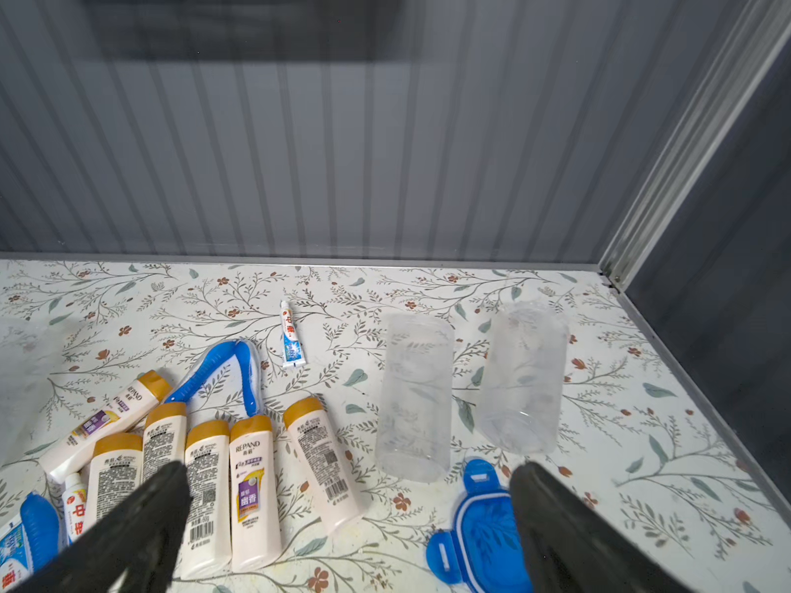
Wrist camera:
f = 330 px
**Which vertical adjustment, up or down in the camera picture, aims the jaws straight at the cream bottle @ (256, 534)?**
down

**How far would the fingers have to move in a straight line to touch the tan cap @ (118, 441)? No need to be exact. Write numbers in words.**
thirty-five centimetres

**How far forward must the end effector still travel before its fingertips draw even with the cream bottle @ (256, 534)? No need to be exact. Write numbers in words.**
ten centimetres

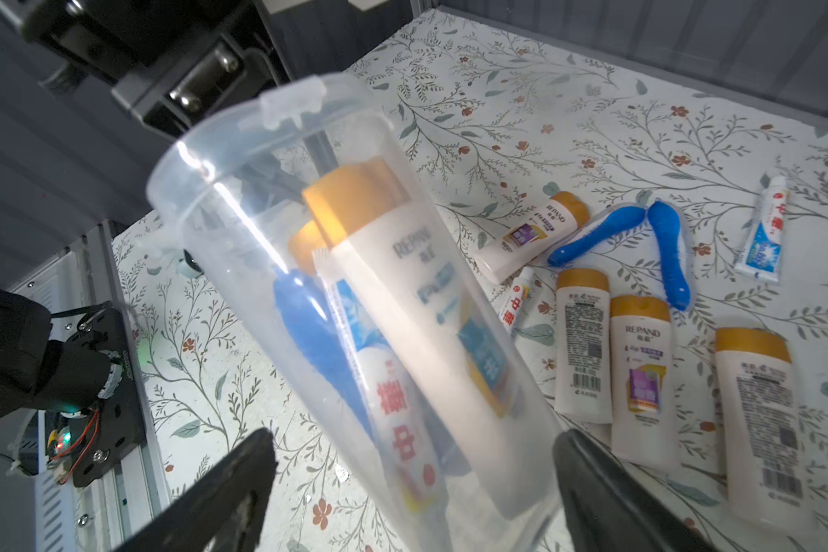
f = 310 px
**How far would the fingers have to move in a straight line to touch the cream bottle @ (581, 286)? No need to be exact. Write numbers in words.**
twenty-three centimetres

**How far forward must the end effector still travel before its fingertips draw even with the toothpaste tube @ (759, 257)? No need to be exact. Write numbers in words.**
nineteen centimetres

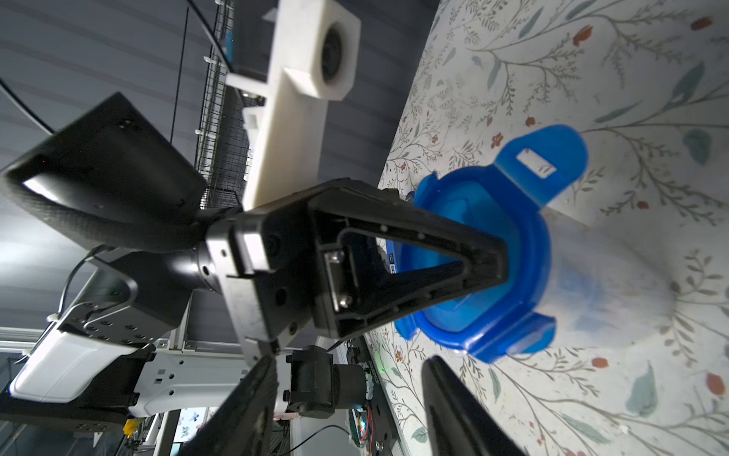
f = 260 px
**How far would the fingers have to move in a straight line to touch the blue lid @ (494, 198)? No need to be exact. Write numbers in words.**
nine centimetres

